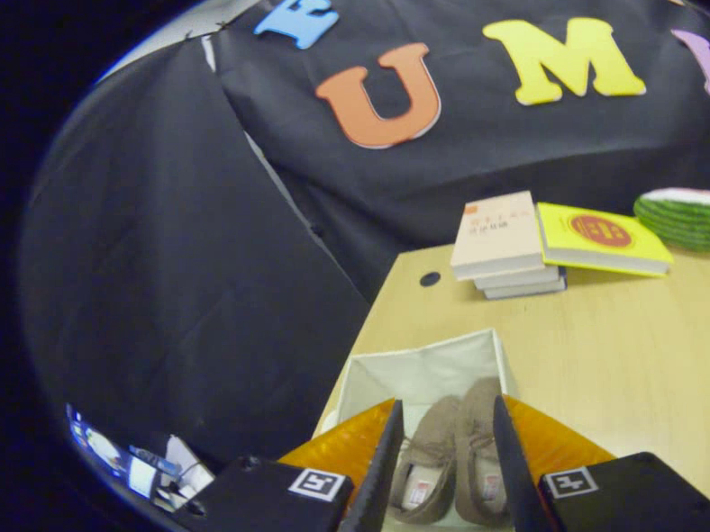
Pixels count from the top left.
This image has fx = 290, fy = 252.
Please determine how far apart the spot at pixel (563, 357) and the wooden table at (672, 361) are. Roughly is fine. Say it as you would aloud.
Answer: Nineteen centimetres.
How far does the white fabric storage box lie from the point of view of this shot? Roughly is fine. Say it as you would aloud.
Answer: Thirty-four centimetres.
